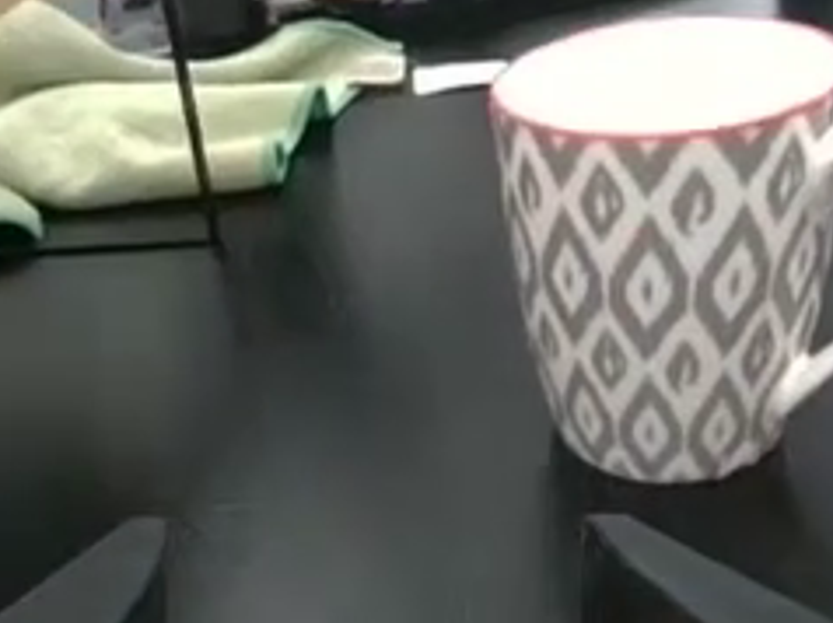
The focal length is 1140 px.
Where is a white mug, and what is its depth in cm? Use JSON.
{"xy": [691, 246], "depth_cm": 26.0}
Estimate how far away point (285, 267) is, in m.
0.467
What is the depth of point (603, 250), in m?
0.269
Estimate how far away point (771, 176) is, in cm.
25.1
